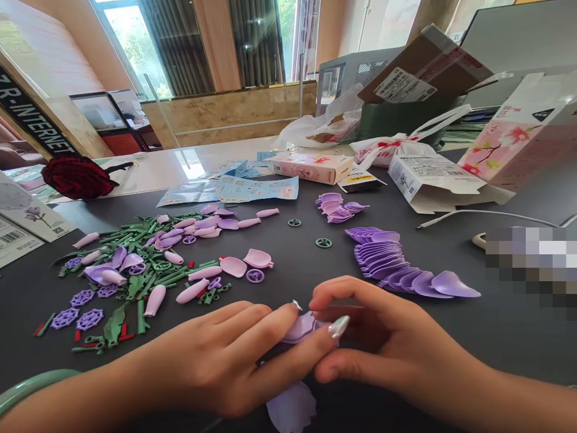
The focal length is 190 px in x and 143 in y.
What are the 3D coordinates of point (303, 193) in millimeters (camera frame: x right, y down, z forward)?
(31, -69, 452)

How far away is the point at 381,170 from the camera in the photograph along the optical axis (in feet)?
1.79

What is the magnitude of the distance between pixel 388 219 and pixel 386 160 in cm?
27.6

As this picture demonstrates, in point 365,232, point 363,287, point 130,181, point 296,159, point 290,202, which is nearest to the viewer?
point 363,287

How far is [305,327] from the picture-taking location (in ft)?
0.46

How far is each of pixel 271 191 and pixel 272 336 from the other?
38.9 centimetres

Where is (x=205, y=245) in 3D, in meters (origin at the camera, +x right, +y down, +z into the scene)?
(-0.143, 0.067, 0.309)

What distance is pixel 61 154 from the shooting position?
6.728ft

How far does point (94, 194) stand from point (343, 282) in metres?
0.68

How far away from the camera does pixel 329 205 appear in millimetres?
382

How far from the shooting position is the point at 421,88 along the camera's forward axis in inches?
22.07

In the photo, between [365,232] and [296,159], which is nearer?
[365,232]

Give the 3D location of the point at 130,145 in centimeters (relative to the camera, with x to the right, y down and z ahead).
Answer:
(-254.9, -152.5, 270.6)

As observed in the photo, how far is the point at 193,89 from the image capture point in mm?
1985

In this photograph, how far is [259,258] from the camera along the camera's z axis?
0.27 m

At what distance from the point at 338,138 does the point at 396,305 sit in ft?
2.76

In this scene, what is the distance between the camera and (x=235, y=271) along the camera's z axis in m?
0.25

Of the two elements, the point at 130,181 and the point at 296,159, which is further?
the point at 130,181

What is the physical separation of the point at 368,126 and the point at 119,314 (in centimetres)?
85.8

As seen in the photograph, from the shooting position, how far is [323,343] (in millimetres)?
127

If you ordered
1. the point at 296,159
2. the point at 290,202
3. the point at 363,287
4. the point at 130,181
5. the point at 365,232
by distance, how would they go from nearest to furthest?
the point at 363,287, the point at 365,232, the point at 290,202, the point at 296,159, the point at 130,181

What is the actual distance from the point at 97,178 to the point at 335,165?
24.35 inches
